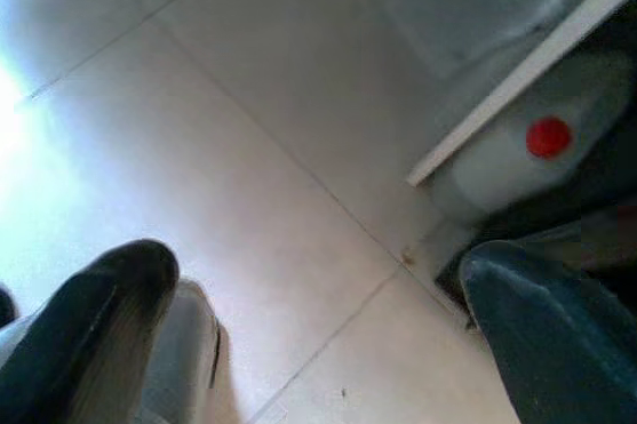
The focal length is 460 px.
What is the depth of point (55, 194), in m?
0.662
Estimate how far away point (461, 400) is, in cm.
70.1
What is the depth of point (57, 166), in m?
0.673
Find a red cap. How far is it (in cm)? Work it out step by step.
Position in the image: (544, 140)
Endpoints: (536, 120), (558, 154)
Apparent size = √((558 − 536)² + (154 − 120)²) = 40 px
True size ≈ 4.4 cm
Depth = focal length × true size ÷ apparent size = 460 × 4.4 ÷ 40 = 50.6 cm
